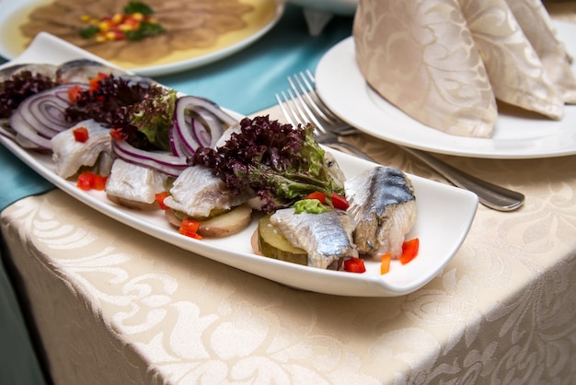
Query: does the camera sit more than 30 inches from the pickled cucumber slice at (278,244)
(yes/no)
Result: no
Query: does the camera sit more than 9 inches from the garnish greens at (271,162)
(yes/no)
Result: yes
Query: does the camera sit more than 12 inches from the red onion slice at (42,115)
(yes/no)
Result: yes
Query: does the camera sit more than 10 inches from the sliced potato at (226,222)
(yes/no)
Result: yes
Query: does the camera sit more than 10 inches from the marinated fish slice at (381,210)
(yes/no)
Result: yes
